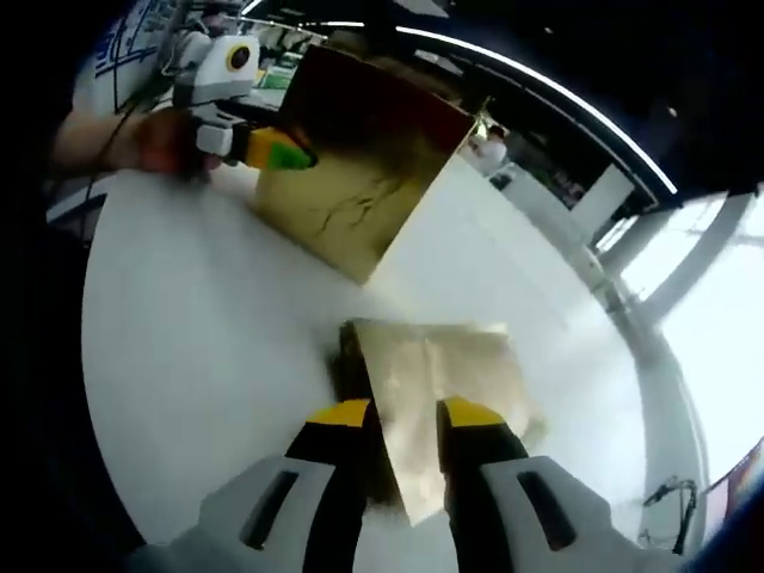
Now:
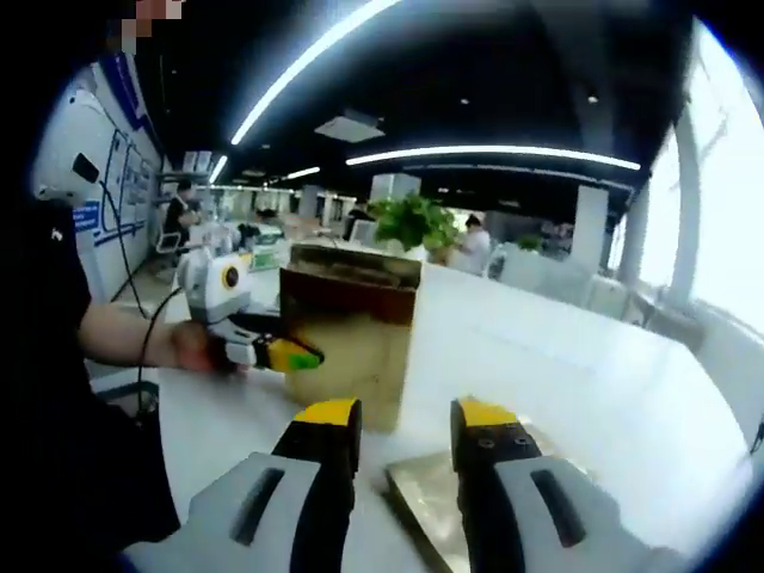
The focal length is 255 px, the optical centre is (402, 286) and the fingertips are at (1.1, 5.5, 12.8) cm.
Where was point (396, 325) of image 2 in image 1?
[432, 148]
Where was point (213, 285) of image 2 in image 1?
[213, 62]
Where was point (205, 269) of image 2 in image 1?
[211, 44]
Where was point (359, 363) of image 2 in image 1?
[357, 182]
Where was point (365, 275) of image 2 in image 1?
[416, 78]
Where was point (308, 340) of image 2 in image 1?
[305, 138]
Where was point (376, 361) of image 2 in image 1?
[378, 185]
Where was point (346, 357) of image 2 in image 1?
[344, 170]
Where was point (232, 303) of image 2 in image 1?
[227, 88]
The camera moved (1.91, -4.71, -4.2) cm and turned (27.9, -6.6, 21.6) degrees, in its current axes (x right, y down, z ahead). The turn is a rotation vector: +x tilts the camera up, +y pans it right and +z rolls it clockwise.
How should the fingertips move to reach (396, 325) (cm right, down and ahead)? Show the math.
Match in image 1: (432, 148)
Lens distortion: too large to triangulate
Estimated depth ≈ 19.9 cm
Right of the camera = (x - centre x) * depth / focal length = (396 - 402) * 19.9 / 255 = -0.5 cm
Down from the camera = (y - centre y) * depth / focal length = (325 - 286) * 19.9 / 255 = 3.0 cm
Offset = (right, down, depth) - fingertips = (-0.5, 3.0, 19.9) - (1.1, 5.5, 12.8) = (-1.6, -2.5, 7.1) cm
Between the fingers? no
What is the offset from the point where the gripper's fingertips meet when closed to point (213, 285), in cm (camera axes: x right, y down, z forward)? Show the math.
Match in image 1: (213, 62)
Lens distortion: too large to triangulate
Estimated depth ≈ 21.3 cm
Right of the camera ≈ -19.9 cm
Down from the camera ≈ -0.1 cm
Offset = (right, down, depth) - fingertips = (-19.9, -0.1, 21.3) - (1.1, 5.5, 12.8) = (-21.0, -5.6, 8.5) cm
Between the fingers? no
